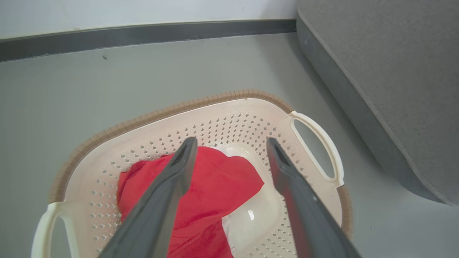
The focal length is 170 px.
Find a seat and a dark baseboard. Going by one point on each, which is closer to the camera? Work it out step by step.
Seat: pixel (394, 72), depth ≈ 28.5 cm
Dark baseboard: pixel (143, 34), depth ≈ 41.3 cm
Depths: 28.5 < 41.3
Answer: seat
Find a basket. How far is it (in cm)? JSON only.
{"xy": [172, 108], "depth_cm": 21.3}
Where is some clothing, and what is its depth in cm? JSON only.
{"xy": [215, 186], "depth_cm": 27.4}
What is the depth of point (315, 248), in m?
0.059
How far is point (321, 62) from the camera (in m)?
0.425
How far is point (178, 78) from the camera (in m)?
0.410
